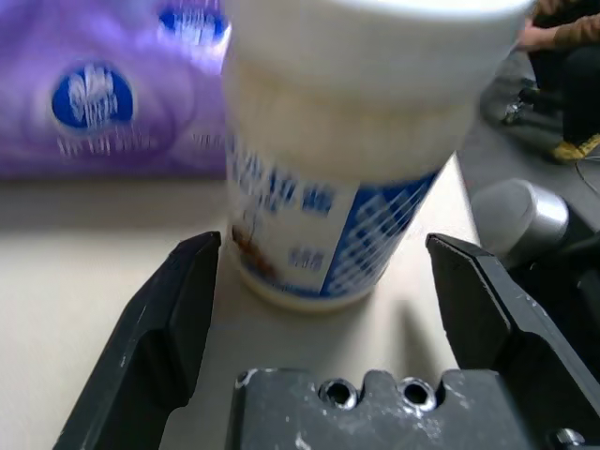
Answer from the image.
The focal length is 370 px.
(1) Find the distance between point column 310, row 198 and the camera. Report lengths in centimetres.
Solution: 8 centimetres
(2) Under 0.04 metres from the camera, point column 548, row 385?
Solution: no
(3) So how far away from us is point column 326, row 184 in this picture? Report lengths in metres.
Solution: 0.08 metres
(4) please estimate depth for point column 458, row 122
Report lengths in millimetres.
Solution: 74 millimetres
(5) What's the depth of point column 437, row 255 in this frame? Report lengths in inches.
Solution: 4 inches
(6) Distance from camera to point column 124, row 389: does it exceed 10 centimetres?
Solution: no
